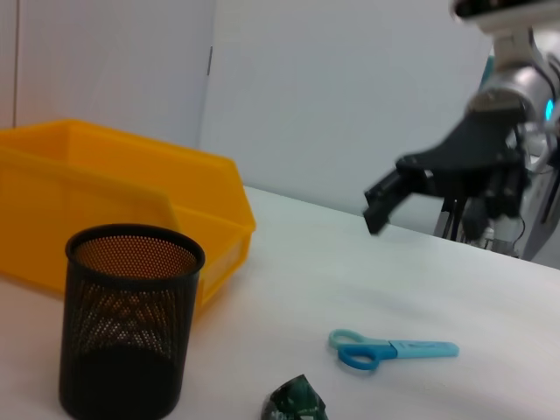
The estimated depth of the trash can at (113,211) from the camera is 16.2 inches.
The estimated depth of the pen holder at (126,320) from the camera is 12.0 inches.
The estimated depth of the spot at (379,115) from the camera is 31.2 inches.
The estimated depth of the spot at (113,308) from the camera is 11.8 inches.
The estimated depth of the spot at (66,38) from the camera is 20.6 inches.
